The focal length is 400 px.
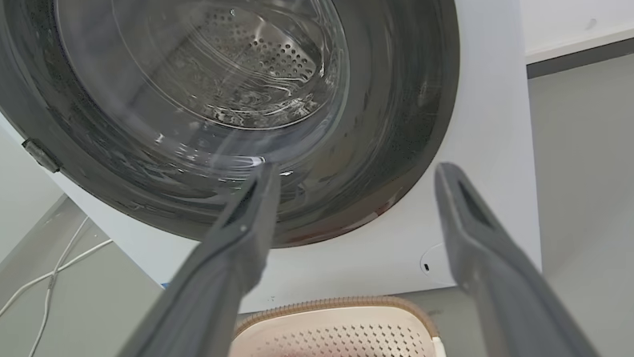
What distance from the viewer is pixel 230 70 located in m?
0.464

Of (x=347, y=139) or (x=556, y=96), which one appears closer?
(x=347, y=139)

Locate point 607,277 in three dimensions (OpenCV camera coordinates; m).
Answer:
(0.432, 0.149, 0.556)

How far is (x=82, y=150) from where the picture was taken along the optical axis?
1.594 feet

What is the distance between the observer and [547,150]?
78.2 cm

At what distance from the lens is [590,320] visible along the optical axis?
0.524 metres

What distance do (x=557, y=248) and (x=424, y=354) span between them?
0.953 feet

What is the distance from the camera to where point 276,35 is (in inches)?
16.72

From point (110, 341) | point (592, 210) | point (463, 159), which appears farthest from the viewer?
point (110, 341)

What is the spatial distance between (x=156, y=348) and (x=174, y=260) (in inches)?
24.40

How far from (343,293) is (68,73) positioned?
49.5 cm

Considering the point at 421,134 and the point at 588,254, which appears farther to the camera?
the point at 588,254

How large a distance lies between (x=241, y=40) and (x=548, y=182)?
0.622m

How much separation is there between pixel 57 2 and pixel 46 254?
1.145m

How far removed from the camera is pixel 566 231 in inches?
25.04

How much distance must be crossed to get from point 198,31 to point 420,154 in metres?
0.277

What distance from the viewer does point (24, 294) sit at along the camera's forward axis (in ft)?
3.841

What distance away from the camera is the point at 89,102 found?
0.462 m

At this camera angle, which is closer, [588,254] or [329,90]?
[329,90]

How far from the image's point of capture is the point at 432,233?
54.0 centimetres

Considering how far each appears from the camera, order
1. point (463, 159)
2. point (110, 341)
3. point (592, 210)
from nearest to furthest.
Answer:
point (463, 159) → point (592, 210) → point (110, 341)

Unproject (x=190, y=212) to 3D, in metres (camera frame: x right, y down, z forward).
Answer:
(-0.163, 0.043, 0.526)

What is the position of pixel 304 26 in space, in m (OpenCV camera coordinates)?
(-0.014, -0.162, 0.410)
